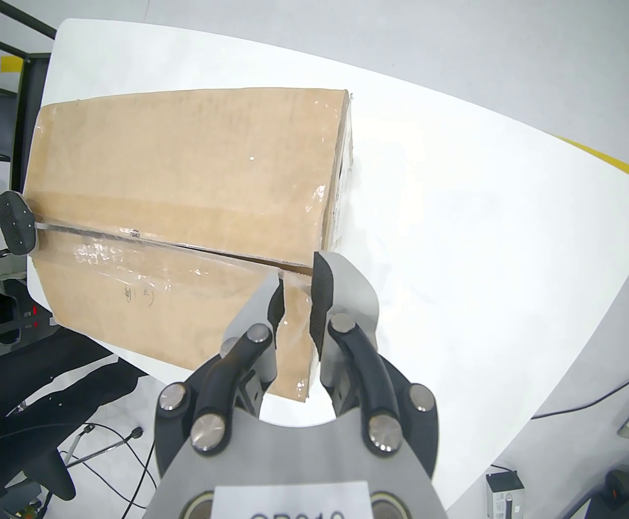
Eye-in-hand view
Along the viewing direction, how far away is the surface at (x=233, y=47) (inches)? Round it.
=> 13
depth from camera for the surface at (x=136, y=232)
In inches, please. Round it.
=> 7
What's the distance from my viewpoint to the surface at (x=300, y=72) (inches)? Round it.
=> 12
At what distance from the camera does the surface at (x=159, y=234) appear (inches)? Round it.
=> 7
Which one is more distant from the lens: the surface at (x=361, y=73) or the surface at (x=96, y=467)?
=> surface at (x=96, y=467)
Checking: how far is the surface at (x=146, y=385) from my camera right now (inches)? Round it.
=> 45
